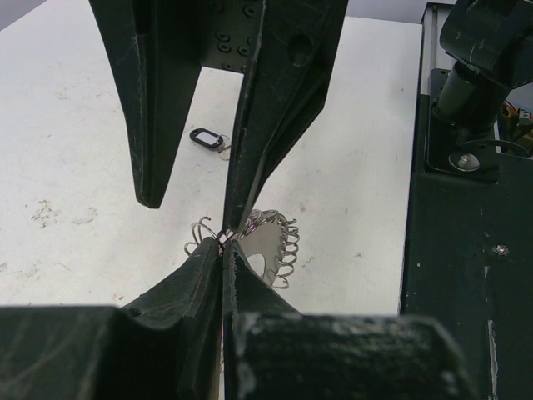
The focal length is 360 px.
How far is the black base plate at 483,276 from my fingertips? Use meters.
0.271

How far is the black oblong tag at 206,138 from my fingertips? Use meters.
0.298

